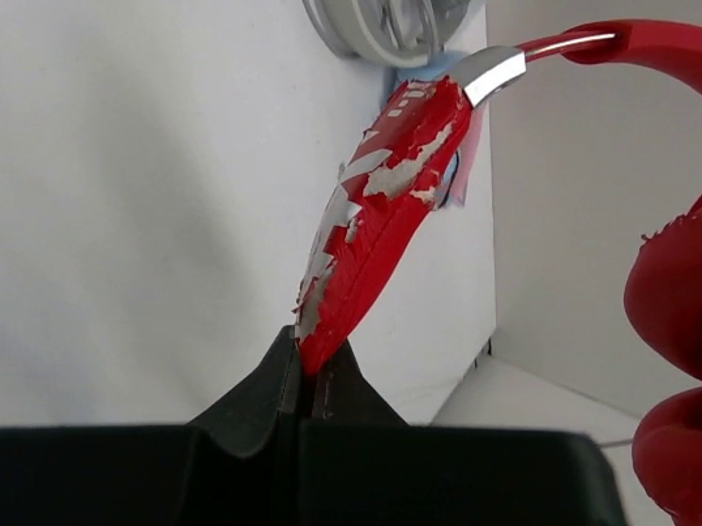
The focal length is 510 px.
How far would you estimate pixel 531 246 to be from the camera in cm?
83.6

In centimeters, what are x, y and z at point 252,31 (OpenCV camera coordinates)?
(-7.5, -17.5, 39.3)

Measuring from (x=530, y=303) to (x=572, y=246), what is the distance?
0.553 feet

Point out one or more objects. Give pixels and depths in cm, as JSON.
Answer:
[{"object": "headband", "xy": [371, 229], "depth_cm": 10.4}]

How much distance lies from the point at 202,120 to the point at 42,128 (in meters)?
0.113

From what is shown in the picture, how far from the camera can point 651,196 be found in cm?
65.7

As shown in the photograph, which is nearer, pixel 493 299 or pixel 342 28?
pixel 342 28

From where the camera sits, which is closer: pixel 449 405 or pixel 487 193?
pixel 487 193

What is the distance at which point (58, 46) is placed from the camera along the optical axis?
29.2cm

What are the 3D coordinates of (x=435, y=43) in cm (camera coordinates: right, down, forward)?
(7.8, -20.2, 48.3)

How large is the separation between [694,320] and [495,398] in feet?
3.071

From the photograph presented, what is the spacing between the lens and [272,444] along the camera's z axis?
0.071 metres

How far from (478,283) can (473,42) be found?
1.294 ft

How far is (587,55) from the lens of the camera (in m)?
0.124

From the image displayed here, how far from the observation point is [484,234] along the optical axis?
84.4cm

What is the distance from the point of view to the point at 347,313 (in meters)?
0.107

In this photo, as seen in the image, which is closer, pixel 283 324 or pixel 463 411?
pixel 283 324

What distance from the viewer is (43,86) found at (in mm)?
292
